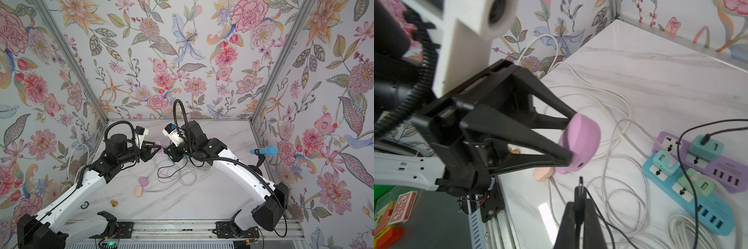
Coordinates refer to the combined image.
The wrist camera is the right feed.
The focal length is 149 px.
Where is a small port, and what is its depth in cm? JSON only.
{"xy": [580, 165], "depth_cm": 12.7}
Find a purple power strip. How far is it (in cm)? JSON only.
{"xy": [725, 165], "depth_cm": 28.1}
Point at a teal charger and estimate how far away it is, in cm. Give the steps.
Location: (705, 147)
Endpoints: (701, 159), (710, 138)
Apparent size = sqrt((710 - 701)^2 + (159 - 138)^2) = 23 px
Real size ≈ 4.2 cm
Depth = focal length * real size / apparent size = 149 * 4.2 / 23 = 27.2 cm
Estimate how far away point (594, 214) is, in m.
0.082
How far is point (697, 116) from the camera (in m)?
0.366
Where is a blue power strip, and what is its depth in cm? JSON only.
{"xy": [711, 218], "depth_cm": 26.1}
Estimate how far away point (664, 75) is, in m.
0.446
